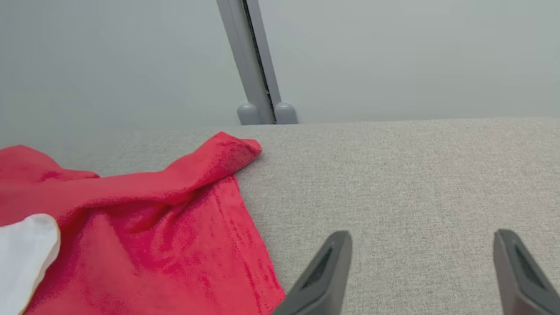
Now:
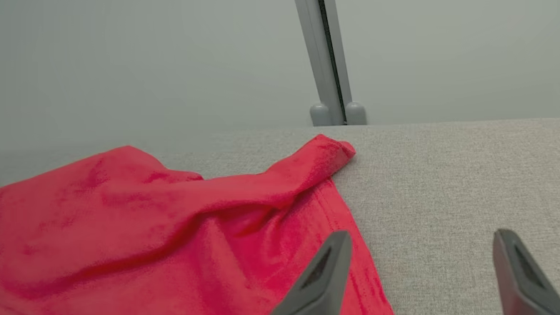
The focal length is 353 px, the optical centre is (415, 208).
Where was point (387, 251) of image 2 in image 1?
[281, 242]
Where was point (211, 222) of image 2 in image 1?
[100, 218]
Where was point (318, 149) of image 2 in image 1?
[218, 146]
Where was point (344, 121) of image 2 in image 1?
[274, 120]
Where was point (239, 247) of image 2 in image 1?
[131, 243]
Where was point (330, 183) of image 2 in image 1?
[231, 180]
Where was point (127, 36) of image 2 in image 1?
[37, 31]
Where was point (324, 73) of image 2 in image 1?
[252, 73]
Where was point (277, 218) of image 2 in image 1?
[171, 214]
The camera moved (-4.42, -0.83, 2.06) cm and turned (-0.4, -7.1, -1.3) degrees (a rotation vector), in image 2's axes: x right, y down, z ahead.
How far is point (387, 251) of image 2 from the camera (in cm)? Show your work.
In image 1: (281, 242)
Lens distortion: small
Without the rotation = (281, 242) rotated by (0.4, 7.1, 1.3) degrees = (328, 236)
Shift in x = 328 - 387 = -59 px
Pixels from centre = 328 - 415 = -87 px
Depth = (focal length * move right - pixels from centre * move ahead) / shift = (353 * (-4.42) - (-87) * 2.06) / (-59) = (-1560.26 - (-179.22)) / (-59) = -1381.04 / (-59) = 23.4 cm
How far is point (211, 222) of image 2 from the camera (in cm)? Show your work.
In image 1: (100, 218)
Lens distortion: too large to triangulate
Estimated depth ~ 22.8 cm
